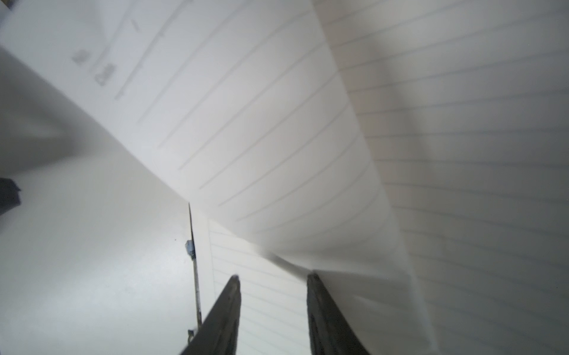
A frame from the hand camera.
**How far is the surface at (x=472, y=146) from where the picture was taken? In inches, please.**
2.4 inches

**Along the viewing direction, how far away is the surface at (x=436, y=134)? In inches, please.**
2.5 inches

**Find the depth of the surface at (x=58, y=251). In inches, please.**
8.0 inches

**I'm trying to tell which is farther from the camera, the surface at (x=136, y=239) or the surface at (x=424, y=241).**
The surface at (x=136, y=239)

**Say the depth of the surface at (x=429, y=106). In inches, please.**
2.5 inches

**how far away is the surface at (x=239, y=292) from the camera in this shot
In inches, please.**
3.5 inches

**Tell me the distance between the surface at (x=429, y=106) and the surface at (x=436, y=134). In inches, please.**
0.3 inches

